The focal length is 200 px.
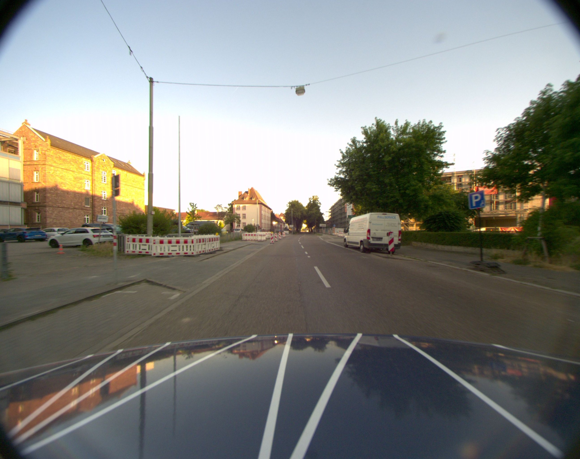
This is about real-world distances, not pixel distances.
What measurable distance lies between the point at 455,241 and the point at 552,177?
6.71 metres

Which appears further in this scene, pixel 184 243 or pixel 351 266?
pixel 184 243

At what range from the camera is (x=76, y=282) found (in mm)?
6403

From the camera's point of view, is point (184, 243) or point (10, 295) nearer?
point (10, 295)

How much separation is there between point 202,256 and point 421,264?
11.9 m

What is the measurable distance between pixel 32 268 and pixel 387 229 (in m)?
16.5

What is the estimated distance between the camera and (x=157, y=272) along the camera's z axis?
318 inches

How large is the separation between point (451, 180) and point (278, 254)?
47802 mm

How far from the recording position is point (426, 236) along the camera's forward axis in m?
16.1

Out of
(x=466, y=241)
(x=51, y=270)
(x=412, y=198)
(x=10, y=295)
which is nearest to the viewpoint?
(x=10, y=295)

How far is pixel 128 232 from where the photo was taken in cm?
1386

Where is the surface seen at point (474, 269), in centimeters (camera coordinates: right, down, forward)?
(670, 139, 746)

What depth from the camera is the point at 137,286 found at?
6.06m

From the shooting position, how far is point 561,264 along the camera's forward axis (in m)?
7.41

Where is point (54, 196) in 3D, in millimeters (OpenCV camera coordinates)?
(-44925, -6704, 38753)

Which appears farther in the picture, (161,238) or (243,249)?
(243,249)

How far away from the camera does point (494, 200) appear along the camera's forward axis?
130ft

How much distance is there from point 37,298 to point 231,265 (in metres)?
5.83

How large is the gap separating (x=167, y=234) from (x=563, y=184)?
2105cm

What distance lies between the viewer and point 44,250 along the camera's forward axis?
536 inches

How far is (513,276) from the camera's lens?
6987mm

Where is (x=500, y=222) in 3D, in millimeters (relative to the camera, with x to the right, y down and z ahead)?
(45619, -1944, 44491)

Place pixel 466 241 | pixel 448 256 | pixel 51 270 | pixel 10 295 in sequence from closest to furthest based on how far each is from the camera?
1. pixel 10 295
2. pixel 51 270
3. pixel 448 256
4. pixel 466 241
